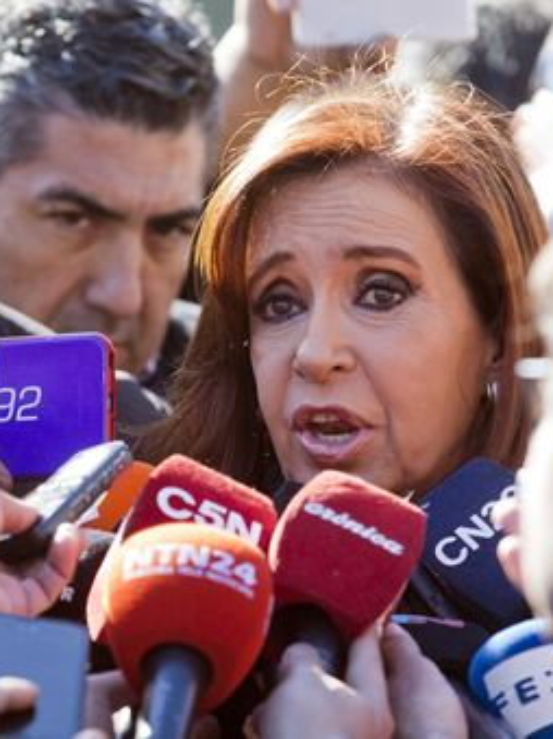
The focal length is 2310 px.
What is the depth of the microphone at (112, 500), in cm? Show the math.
Edges: (147, 463), (95, 530)
Physical size parallel to the image plane ≈ 11.4 cm
Size in the image = √((147 − 95)² + (530 − 463)²) = 85 px
Distance = focal length × physical size / size in the image = 2310 × 11.4 / 85 = 309.8 cm
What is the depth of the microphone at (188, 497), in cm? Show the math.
Edges: (131, 507), (278, 518)
Physical size parallel to the image plane ≈ 16.3 cm
Size in the image = √((278 − 131)² + (518 − 507)²) = 147 px
Distance = focal length × physical size / size in the image = 2310 × 16.3 / 147 = 256.1 cm
